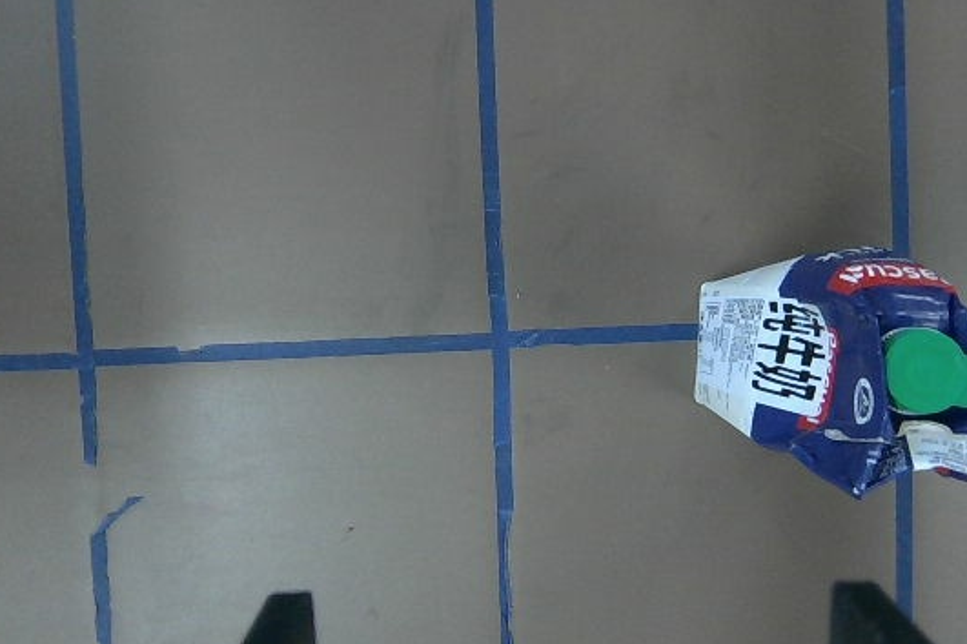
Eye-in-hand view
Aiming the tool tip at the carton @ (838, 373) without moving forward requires 12.3 centimetres right and 0.8 centimetres up.
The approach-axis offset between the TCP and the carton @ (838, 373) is 18.5 centimetres.
